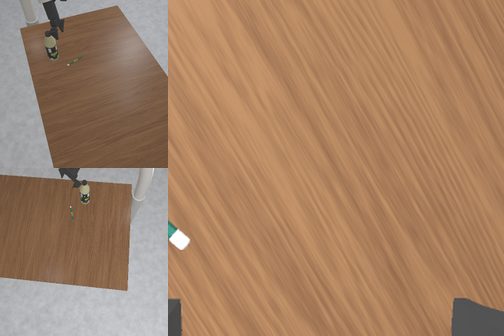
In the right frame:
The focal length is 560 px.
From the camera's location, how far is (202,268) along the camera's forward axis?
37.3 centimetres

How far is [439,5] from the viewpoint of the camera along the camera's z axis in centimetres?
47.2

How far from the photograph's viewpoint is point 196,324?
367 mm

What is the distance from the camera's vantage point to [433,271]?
44.4 centimetres

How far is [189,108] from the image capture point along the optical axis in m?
0.381

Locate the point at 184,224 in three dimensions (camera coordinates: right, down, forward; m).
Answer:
(-0.103, 0.038, 0.371)

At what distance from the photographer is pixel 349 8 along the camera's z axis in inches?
17.29

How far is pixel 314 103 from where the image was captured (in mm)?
419

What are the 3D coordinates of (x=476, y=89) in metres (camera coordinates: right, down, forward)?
(0.113, -0.064, 0.478)

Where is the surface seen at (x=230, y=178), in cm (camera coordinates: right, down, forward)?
(-7.4, 0.7, 38.7)

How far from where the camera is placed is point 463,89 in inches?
18.63

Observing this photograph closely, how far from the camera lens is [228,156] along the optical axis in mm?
389
